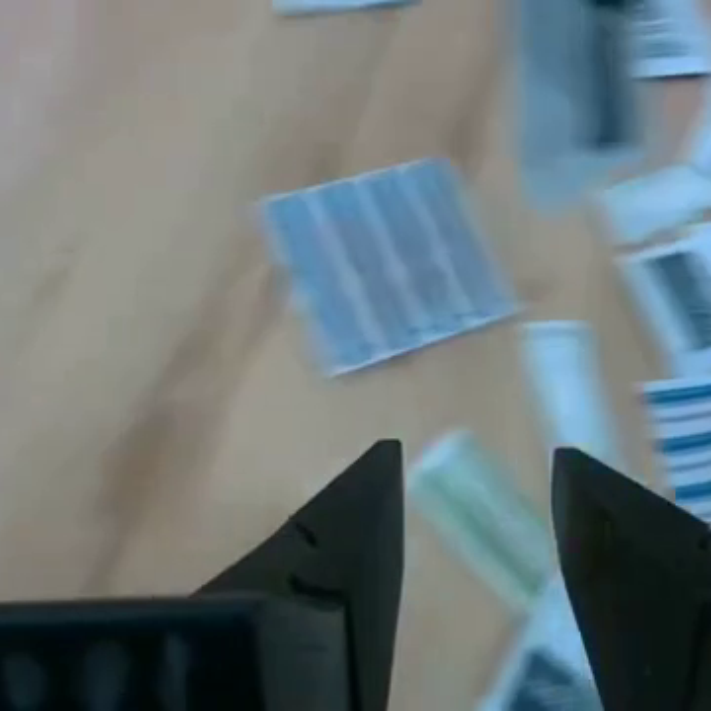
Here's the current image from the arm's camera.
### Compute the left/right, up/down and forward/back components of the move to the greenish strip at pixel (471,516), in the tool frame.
Right by 0.2 cm, down by 4.9 cm, forward by 6.0 cm

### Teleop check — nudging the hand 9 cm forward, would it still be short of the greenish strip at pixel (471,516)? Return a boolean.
False

